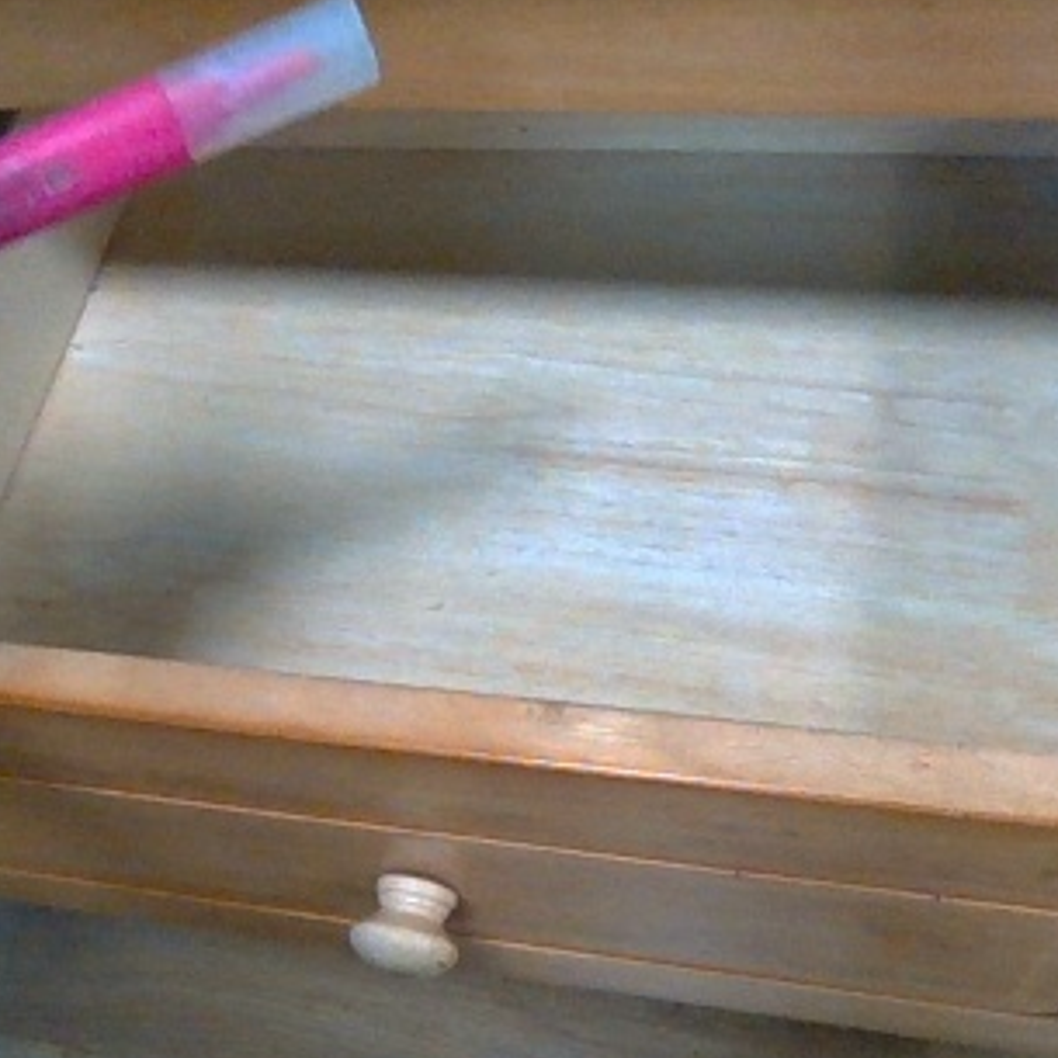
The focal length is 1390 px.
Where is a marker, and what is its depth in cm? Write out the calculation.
Pixel: (123, 126)
Edges: (104, 94), (144, 186)
Size in the image = sqrt((144 - 104)^2 + (186 - 94)^2) = 100 px
Physical size ≈ 1.6 cm
Depth = focal length * physical size / size in the image = 1390 * 1.6 / 100 = 22.2 cm
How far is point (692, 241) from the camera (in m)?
0.442
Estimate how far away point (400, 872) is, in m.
0.313
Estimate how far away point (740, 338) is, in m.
0.421
